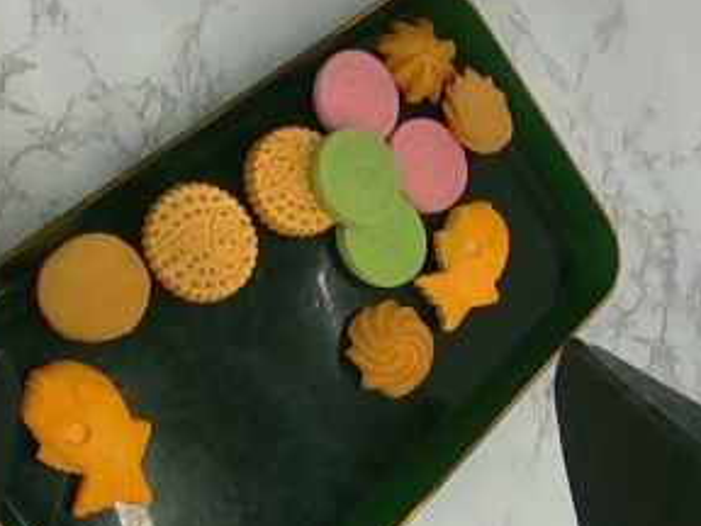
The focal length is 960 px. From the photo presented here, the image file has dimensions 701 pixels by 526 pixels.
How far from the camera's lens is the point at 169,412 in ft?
1.208

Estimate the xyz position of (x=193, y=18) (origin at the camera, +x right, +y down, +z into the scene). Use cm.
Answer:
(-6.8, -10.6, 40.8)

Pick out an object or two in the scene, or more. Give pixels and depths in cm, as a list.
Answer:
- tray [256,495]: 38.2 cm

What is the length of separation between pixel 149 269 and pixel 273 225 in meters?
0.056

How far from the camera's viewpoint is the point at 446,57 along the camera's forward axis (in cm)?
46.4

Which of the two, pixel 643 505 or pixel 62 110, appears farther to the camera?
pixel 62 110

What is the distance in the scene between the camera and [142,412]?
0.362 metres

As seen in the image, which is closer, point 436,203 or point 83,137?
point 83,137

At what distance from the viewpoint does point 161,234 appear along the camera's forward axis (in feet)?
1.204

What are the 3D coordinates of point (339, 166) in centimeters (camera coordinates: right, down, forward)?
(-0.5, -4.1, 40.5)

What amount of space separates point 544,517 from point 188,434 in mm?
189

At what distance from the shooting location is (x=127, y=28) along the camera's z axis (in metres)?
0.391

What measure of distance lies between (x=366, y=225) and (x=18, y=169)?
145mm

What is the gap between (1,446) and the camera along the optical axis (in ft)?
0.457

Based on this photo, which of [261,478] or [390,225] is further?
[390,225]

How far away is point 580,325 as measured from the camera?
1.525 ft

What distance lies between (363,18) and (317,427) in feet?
0.599

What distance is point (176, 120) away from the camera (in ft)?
1.299
